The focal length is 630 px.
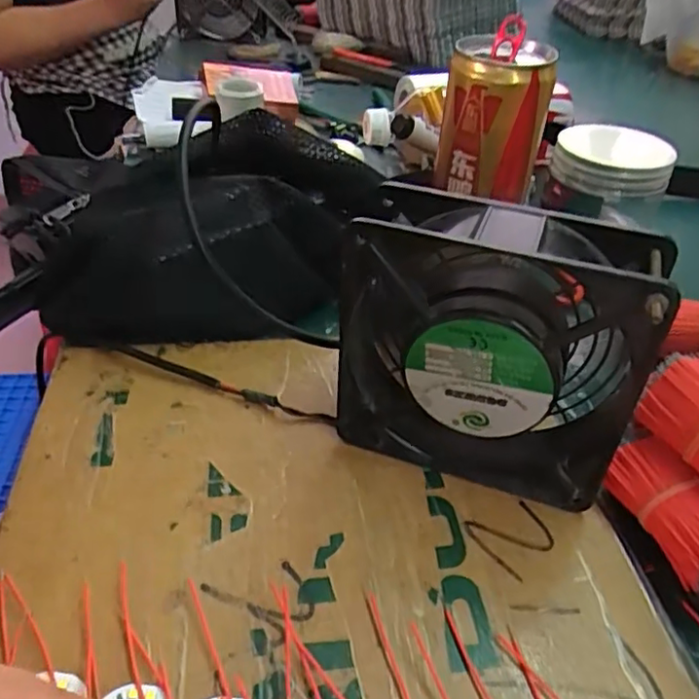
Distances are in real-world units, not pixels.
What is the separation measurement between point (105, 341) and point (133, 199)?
8.2 cm

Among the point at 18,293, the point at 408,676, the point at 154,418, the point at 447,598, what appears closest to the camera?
the point at 408,676

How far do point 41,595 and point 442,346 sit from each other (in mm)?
182

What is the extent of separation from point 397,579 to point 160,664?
0.093 meters

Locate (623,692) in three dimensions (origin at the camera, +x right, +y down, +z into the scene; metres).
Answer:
(0.097, 0.121, 0.223)

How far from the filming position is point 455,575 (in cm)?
25.6

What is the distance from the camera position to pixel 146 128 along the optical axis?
563 mm

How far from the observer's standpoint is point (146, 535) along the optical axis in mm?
264

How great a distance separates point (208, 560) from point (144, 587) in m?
0.026

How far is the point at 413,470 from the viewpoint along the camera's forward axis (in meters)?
0.299

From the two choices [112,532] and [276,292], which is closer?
[112,532]

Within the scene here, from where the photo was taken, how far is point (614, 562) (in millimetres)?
263

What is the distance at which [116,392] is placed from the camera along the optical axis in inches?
12.95

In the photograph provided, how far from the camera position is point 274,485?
28.8 centimetres

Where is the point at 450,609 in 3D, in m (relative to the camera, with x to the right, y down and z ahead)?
(0.039, 0.101, 0.245)

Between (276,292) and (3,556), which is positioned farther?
(276,292)

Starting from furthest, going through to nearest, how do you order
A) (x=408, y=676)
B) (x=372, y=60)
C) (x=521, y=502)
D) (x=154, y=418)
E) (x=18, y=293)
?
(x=372, y=60) > (x=18, y=293) > (x=154, y=418) > (x=521, y=502) > (x=408, y=676)

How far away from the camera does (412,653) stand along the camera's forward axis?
230mm

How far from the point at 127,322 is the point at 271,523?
0.166 m

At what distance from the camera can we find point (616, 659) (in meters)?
0.232

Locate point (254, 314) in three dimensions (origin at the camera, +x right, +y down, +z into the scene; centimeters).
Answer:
(-5.5, -2.0, 36.5)

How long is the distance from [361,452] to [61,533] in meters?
0.135

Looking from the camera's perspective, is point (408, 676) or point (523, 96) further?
point (523, 96)
